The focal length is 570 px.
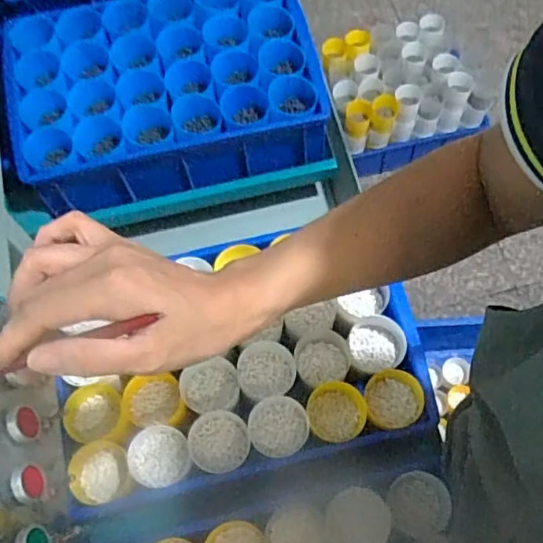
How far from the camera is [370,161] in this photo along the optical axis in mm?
1519

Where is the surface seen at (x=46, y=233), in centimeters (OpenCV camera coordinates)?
(-13.0, -2.0, 35.1)

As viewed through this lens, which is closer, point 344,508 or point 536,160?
point 536,160

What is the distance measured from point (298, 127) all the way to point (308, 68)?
0.290 ft

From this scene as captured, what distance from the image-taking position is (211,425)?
0.614 meters

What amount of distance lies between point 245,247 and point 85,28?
0.398 m

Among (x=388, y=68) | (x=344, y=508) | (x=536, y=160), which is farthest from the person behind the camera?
(x=388, y=68)

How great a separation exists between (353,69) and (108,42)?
748 mm

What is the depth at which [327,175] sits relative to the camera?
850 mm

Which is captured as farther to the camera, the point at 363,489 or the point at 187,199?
the point at 187,199

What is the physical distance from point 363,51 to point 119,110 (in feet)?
2.765

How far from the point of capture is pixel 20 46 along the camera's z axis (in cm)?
83.5

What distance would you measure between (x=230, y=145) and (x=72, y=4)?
303mm

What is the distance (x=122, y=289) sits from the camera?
30.3 centimetres

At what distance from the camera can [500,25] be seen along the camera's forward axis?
1736 millimetres

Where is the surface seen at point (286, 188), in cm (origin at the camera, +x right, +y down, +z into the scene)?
(2.5, -11.6, 85.7)

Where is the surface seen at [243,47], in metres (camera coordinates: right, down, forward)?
(-0.034, -0.292, 0.820)

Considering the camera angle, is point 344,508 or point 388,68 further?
point 388,68

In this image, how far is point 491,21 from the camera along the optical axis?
1746 millimetres

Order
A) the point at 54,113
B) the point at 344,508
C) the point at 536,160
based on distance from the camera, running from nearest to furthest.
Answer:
the point at 536,160 → the point at 344,508 → the point at 54,113

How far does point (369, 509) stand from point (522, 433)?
0.294 m

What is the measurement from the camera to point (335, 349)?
0.649m

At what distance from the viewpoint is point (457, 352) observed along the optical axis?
132.0 cm
